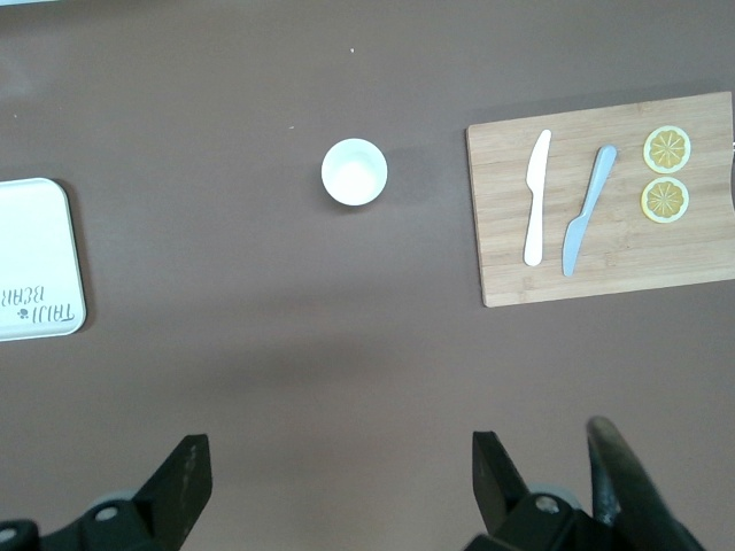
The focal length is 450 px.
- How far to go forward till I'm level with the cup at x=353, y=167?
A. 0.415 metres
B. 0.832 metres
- A.
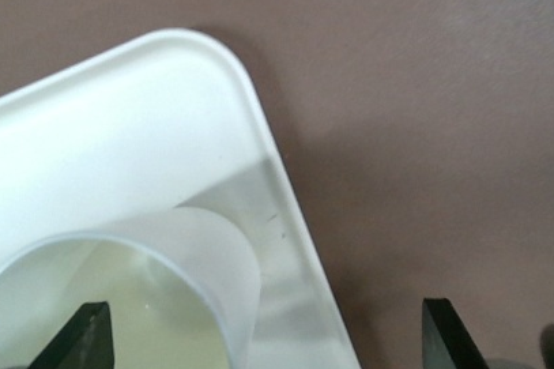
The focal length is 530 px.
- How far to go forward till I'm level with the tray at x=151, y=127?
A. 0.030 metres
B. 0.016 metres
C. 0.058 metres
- C.
